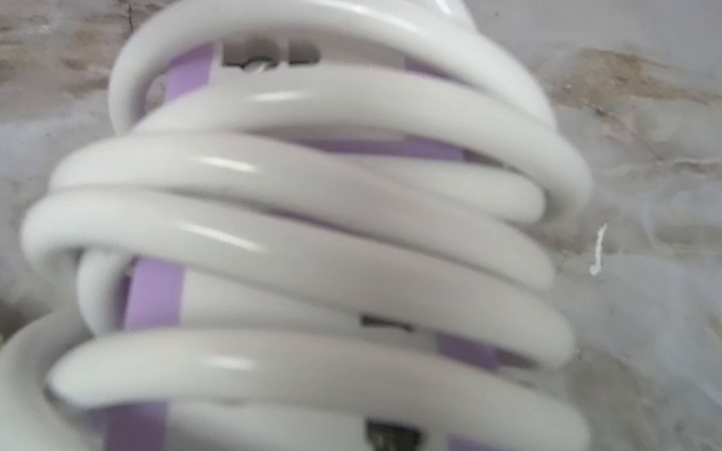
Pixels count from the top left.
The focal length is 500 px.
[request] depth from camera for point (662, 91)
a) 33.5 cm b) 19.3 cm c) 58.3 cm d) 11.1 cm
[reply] b)
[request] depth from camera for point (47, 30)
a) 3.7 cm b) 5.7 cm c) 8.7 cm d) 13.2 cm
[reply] d)
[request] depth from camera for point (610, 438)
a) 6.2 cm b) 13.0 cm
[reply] b)
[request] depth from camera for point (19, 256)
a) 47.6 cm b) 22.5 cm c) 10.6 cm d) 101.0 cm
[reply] c)
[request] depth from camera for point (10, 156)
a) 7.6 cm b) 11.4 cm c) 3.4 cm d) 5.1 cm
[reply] b)
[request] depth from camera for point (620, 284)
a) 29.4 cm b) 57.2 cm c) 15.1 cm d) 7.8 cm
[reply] c)
